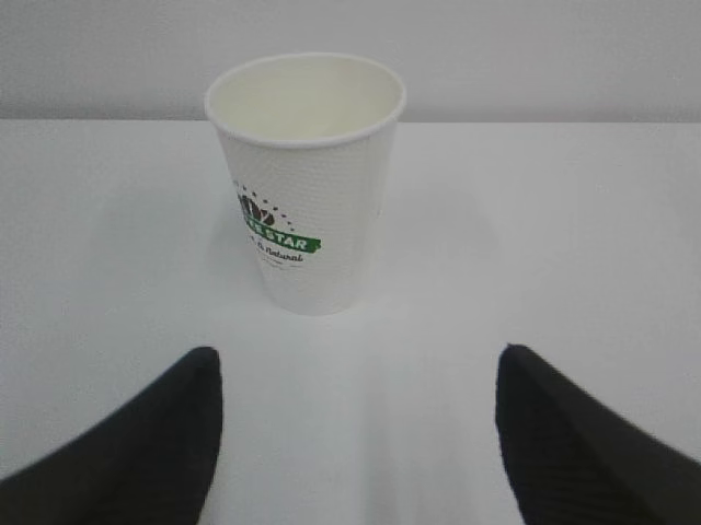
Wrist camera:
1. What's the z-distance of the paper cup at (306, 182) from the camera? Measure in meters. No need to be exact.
The depth is 0.22 m.
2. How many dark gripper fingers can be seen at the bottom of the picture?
Two fingers
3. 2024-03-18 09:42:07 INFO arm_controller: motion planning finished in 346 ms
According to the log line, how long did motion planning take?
346 ms
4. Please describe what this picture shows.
A white paper cup with a green and dark printed design stands upright on a plain white surface, with two black gripper fingers in the foreground.
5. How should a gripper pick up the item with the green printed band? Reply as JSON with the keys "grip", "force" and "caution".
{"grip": "close the fingers around opposite sides of the wall", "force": "light", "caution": "squeezing too hard could crush the thin wall"}
